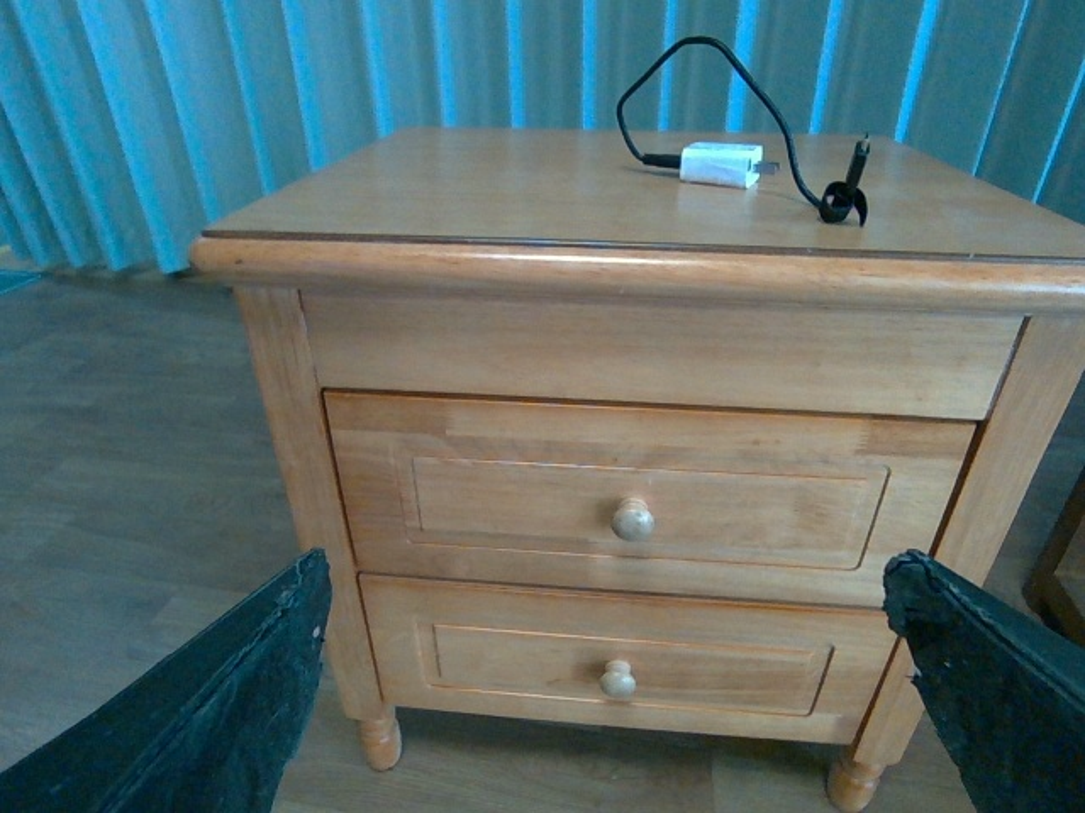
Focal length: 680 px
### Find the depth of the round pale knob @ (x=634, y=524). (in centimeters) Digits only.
39.2

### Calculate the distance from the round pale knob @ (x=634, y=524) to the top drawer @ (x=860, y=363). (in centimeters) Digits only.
14.9

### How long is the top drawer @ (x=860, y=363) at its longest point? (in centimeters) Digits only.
36.4

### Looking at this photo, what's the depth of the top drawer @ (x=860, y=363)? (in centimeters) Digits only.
34.5

